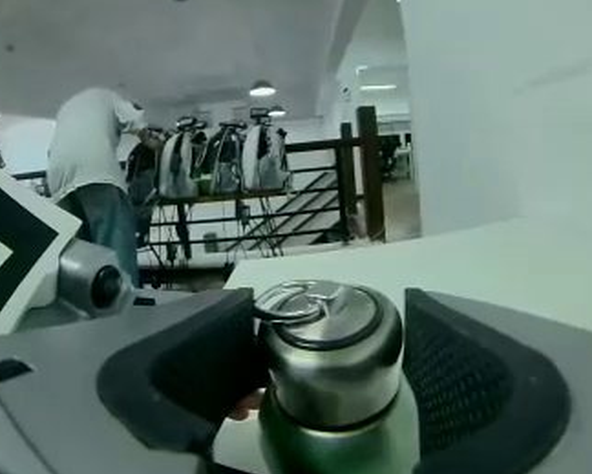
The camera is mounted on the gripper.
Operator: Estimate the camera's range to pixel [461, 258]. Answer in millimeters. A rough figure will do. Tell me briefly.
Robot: The estimated depth of pixel [461, 258] from the camera is 405 millimetres.
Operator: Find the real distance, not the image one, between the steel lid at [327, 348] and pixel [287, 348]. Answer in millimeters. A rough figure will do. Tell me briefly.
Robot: The distance from the steel lid at [327, 348] to pixel [287, 348] is 13 millimetres.
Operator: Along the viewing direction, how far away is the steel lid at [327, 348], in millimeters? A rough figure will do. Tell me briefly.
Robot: Relative to the camera, the steel lid at [327, 348] sits at a depth of 90 millimetres.
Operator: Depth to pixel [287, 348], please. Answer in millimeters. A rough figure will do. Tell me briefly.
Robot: Relative to the camera, pixel [287, 348] sits at a depth of 94 millimetres.
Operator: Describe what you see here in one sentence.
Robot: A gripper's dark, textured jaws are around a metal-capped bottle near a white surface, with a person in a light shirt standing by a row of backpacks in the background.
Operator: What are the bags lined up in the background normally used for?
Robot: They are used for carrying belongings on a person's back.
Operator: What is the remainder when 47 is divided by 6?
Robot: The remainder is 5
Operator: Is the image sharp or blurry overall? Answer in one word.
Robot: Blurry
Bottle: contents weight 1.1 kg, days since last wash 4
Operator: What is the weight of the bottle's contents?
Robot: 1.1 kg
